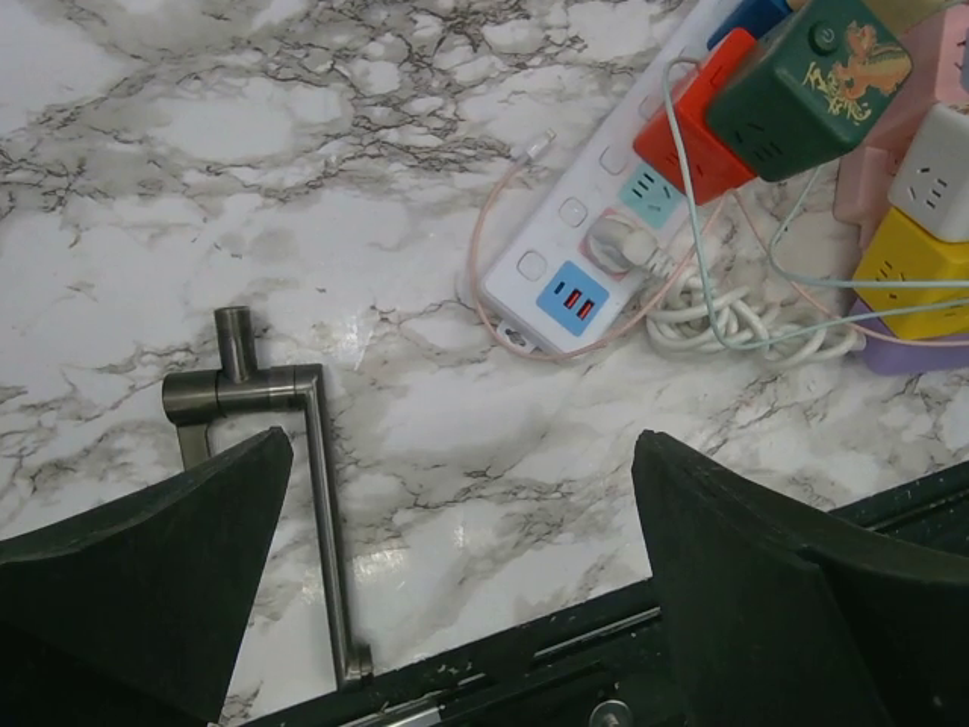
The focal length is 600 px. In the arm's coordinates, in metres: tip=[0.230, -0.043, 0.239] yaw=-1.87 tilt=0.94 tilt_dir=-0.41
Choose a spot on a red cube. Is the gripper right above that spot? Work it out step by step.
Red cube: at (718, 173)
Going straight down, the gripper lands at: (426, 421)
Gap right in the image ≈ 0.157 m
Gap up in the image ≈ 0.136 m
Image right, in the arm's axes = (cos(yaw), sin(yaw)) = (cos(-1.87), sin(-1.87)) = (-0.295, -0.956)
Image up, in the arm's axes = (-sin(yaw), cos(yaw)) = (0.956, -0.295)
Move = gap right × image right + gap up × image up = 0.157 × (-0.295, -0.956) + 0.136 × (0.956, -0.295) = (0.084, -0.190) m
Goal = tip + move = (0.230, -0.043) + (0.084, -0.190) = (0.314, -0.233) m
Distance to move = √(0.084² + (-0.190)²) = 0.208 m
Lined up (within 0.02 m)? 0.208 ≥ 0.02, so no
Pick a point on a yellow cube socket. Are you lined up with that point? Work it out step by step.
Yellow cube socket: at (903, 253)
Going straight down, the gripper lands at: (426, 421)
Gap right in the image ≈ 0.277 m
Gap up in the image ≈ 0.097 m
Image right, in the arm's axes = (cos(yaw), sin(yaw)) = (cos(-1.87), sin(-1.87)) = (-0.295, -0.956)
Image up, in the arm's axes = (-sin(yaw), cos(yaw)) = (0.956, -0.295)
Move = gap right × image right + gap up × image up = 0.277 × (-0.295, -0.956) + 0.097 × (0.956, -0.295) = (0.011, -0.293) m
Goal = tip + move = (0.230, -0.043) + (0.011, -0.293) = (0.241, -0.336) m
Distance to move = √(0.011² + (-0.293)²) = 0.293 m
Lined up (within 0.02 m)? 0.293 ≥ 0.02, so no
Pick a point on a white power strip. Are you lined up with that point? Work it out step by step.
White power strip: at (560, 303)
Going straight down, the gripper lands at: (426, 421)
Gap right in the image ≈ 0.078 m
Gap up in the image ≈ 0.070 m
Image right, in the arm's axes = (cos(yaw), sin(yaw)) = (cos(-1.87), sin(-1.87)) = (-0.295, -0.956)
Image up, in the arm's axes = (-sin(yaw), cos(yaw)) = (0.956, -0.295)
Move = gap right × image right + gap up × image up = 0.078 × (-0.295, -0.956) + 0.070 × (0.956, -0.295) = (0.044, -0.095) m
Goal = tip + move = (0.230, -0.043) + (0.044, -0.095) = (0.274, -0.138) m
Distance to move = √(0.044² + (-0.095)²) = 0.105 m
Lined up (within 0.02 m)? 0.105 ≥ 0.02, so no
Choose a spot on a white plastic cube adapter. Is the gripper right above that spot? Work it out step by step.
White plastic cube adapter: at (930, 190)
Going straight down, the gripper lands at: (426, 421)
Gap right in the image ≈ 0.273 m
Gap up in the image ≈ 0.126 m
Image right, in the arm's axes = (cos(yaw), sin(yaw)) = (cos(-1.87), sin(-1.87)) = (-0.295, -0.956)
Image up, in the arm's axes = (-sin(yaw), cos(yaw)) = (0.956, -0.295)
Move = gap right × image right + gap up × image up = 0.273 × (-0.295, -0.956) + 0.126 × (0.956, -0.295) = (0.040, -0.298) m
Goal = tip + move = (0.230, -0.043) + (0.040, -0.298) = (0.270, -0.341) m
Distance to move = √(0.040² + (-0.298)²) = 0.301 m
Lined up (within 0.02 m)? 0.301 ≥ 0.02, so no
